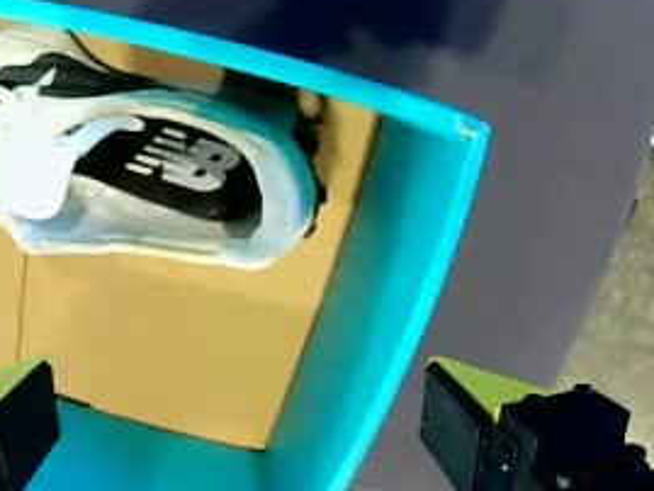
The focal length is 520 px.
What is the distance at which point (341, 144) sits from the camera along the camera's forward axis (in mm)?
322

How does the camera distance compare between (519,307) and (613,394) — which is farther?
(613,394)

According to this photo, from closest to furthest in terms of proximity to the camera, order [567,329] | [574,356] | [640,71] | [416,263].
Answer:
1. [416,263]
2. [640,71]
3. [567,329]
4. [574,356]

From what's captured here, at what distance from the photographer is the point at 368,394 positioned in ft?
0.784

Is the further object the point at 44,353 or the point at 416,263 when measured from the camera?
the point at 44,353

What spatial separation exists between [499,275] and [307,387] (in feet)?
0.542

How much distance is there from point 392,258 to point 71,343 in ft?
0.813

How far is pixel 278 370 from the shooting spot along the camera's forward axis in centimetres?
37.4

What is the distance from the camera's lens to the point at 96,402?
1.195ft

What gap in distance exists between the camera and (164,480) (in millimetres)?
332

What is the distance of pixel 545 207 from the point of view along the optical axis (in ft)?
1.203

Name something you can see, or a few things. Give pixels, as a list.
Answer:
- white shoe (88, 149)

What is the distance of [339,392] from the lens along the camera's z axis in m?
0.280

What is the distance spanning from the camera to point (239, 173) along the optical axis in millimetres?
274

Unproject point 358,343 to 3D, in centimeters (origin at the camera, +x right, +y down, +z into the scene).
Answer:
(1.7, 5.2, 27.0)

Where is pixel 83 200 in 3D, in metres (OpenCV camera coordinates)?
(-0.133, -0.023, 0.260)

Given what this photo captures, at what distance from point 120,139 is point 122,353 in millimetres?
172

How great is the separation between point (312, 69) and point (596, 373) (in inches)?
65.55
